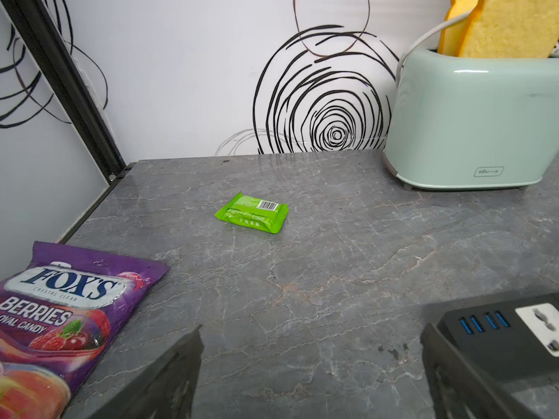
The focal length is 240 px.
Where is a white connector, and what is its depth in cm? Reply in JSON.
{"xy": [550, 326], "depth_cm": 17.9}
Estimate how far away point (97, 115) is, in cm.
40.1
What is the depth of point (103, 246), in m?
0.278
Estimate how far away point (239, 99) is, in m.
0.428
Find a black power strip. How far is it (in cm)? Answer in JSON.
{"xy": [486, 331], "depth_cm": 17.6}
